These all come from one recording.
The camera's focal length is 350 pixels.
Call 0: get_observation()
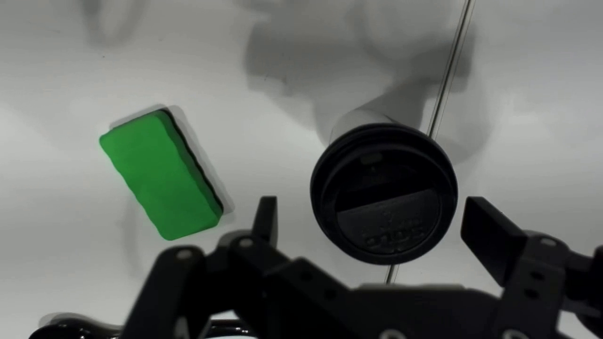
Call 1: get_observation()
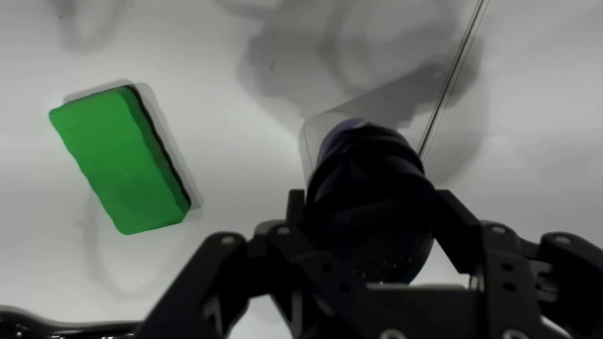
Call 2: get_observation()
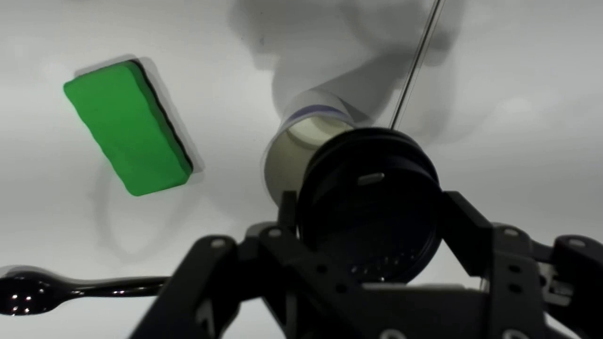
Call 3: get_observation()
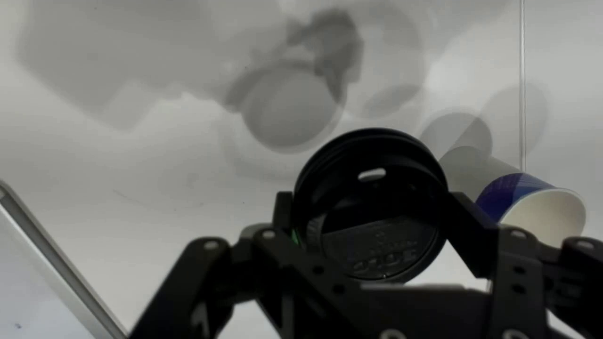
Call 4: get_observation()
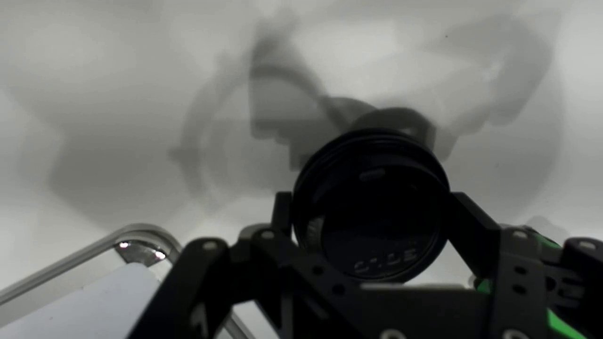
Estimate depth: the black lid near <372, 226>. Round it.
approx. 6 inches
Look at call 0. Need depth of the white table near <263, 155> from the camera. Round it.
approx. 11 inches
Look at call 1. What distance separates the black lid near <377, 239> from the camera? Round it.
approx. 6 inches
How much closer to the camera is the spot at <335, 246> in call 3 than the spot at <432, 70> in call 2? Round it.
5 inches
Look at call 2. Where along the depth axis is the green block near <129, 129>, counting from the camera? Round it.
approx. 11 inches
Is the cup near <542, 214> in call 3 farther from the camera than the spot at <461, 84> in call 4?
yes
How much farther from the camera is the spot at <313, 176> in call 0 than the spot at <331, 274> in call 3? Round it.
4 inches
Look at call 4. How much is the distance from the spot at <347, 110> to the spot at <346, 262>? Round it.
approx. 3 inches
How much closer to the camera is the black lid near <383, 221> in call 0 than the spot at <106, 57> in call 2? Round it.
3 inches
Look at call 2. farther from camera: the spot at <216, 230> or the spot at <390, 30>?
the spot at <216, 230>
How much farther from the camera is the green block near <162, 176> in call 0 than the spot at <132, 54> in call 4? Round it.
4 inches
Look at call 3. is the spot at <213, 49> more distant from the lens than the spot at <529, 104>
no
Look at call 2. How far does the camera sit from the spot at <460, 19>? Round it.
approx. 10 inches
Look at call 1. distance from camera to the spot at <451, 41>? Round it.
approx. 9 inches
